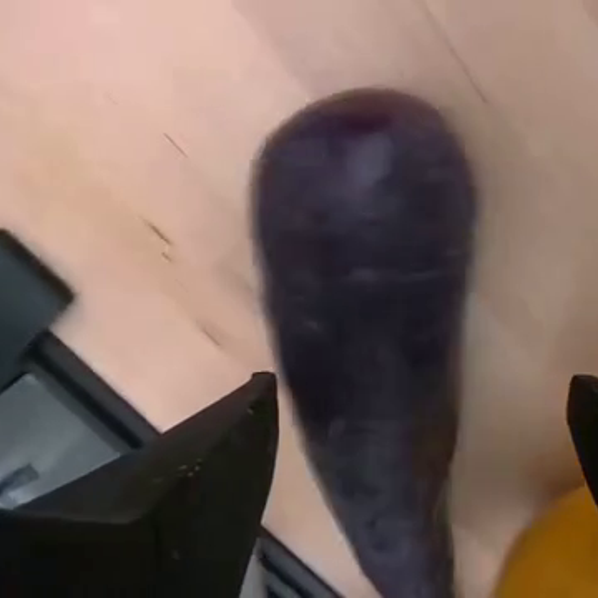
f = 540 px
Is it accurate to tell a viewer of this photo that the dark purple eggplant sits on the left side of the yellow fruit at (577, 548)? yes
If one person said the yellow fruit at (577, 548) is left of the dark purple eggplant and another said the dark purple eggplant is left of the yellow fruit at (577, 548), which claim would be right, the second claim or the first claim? the second claim
